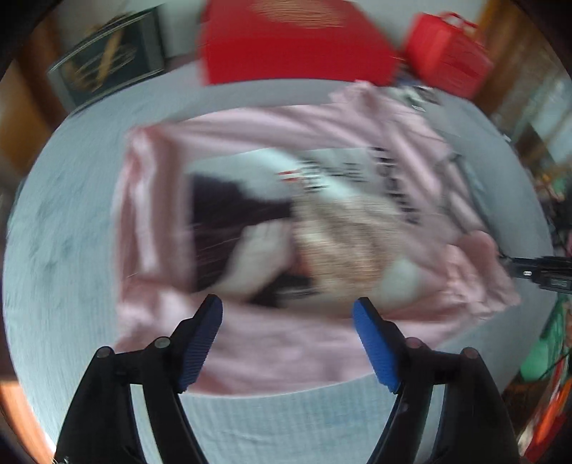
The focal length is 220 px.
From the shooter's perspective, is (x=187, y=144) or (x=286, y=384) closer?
(x=286, y=384)

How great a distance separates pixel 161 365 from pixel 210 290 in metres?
0.129

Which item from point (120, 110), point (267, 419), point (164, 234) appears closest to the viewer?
point (267, 419)

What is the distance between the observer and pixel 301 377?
156 millimetres

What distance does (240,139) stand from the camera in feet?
0.780

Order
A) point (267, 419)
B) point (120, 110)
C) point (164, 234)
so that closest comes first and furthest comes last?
point (267, 419), point (164, 234), point (120, 110)

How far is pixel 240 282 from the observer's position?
7.22 inches

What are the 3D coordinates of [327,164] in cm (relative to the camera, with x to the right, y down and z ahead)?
(5.0, -8.9, 23.6)

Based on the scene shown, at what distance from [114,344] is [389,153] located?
1.342 feet

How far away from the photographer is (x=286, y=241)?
198mm

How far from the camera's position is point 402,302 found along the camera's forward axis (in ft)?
0.616

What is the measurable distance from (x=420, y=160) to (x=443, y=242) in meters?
0.128

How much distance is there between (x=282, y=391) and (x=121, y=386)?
0.442 ft

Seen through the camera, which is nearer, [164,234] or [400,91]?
[164,234]

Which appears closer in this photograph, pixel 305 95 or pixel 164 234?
pixel 164 234

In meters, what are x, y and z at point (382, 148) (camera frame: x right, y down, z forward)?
(0.135, -0.128, 0.260)

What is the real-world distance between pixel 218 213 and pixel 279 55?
0.989 ft

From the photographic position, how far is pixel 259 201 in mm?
212

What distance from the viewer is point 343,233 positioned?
209 mm

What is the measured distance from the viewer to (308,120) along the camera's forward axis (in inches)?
10.34

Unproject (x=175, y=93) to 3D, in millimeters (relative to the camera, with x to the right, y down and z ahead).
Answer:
(-194, -268, 292)

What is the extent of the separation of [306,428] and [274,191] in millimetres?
232

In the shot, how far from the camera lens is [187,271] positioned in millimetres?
185
